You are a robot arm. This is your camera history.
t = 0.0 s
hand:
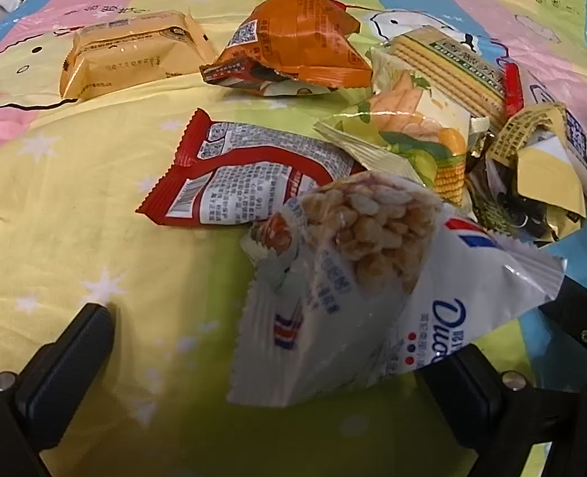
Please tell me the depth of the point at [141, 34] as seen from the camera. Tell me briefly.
Maybe 15.7 centimeters.
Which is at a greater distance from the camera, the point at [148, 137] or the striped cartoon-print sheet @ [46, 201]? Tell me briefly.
The point at [148, 137] is the farther one.
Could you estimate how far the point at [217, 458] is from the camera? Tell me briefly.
The camera is 8.1 centimeters from the point at [217, 458].
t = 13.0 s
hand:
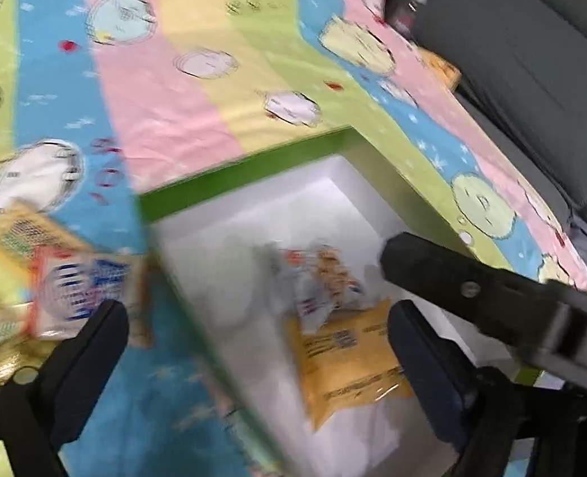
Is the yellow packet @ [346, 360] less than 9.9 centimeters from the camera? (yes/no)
no
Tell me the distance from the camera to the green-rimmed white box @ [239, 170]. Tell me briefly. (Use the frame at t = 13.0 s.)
Close to 25.6 centimeters.
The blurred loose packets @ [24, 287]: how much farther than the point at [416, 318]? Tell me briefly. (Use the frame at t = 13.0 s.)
The blurred loose packets @ [24, 287] are 11.8 centimeters farther back.
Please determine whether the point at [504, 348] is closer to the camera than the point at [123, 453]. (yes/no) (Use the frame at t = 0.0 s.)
no
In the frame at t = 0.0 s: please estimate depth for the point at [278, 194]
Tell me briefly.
11.5 centimeters or so.
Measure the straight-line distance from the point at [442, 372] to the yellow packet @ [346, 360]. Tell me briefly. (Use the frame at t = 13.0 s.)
Best guess: 15.4 centimeters.
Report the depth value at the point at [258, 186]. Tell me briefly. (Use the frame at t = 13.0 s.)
It's roughly 28.9 centimeters from the lens.
